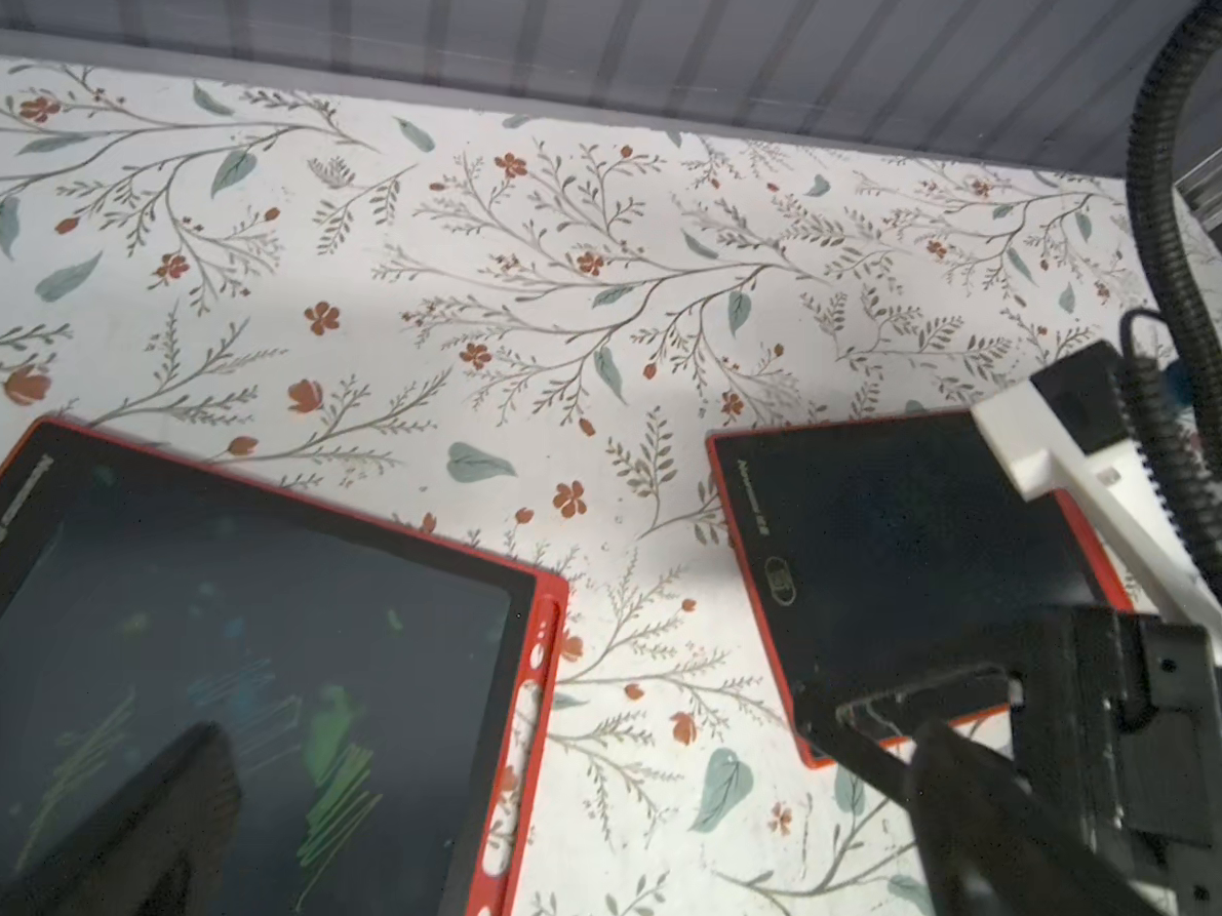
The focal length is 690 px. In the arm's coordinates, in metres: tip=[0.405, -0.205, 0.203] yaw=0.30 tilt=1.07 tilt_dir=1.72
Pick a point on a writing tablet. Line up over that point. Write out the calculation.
Writing tablet: at (140, 595)
Spot straight below the gripper: (434, 811)
Error right in the picture ≈ -0.111 m
Error up in the picture ≈ 0.063 m
Picture right, in the arm's axes = (cos(yaw), sin(yaw)) = (cos(0.30), sin(0.30)) = (0.955, 0.296)
Picture up, in the arm's axes = (-sin(yaw), cos(yaw)) = (-0.296, 0.955)
Move = error right × picture right + error up × picture up = -0.111 × (0.955, 0.296) + 0.063 × (-0.296, 0.955) = (-0.125, 0.027) m
Goal = tip + move = (0.405, -0.205) + (-0.125, 0.027) = (0.280, -0.178) m
Distance to move = √((-0.125)² + 0.027²) = 0.128 m
Lined up already (within 0.02 m)? 0.128 ≥ 0.02, so no
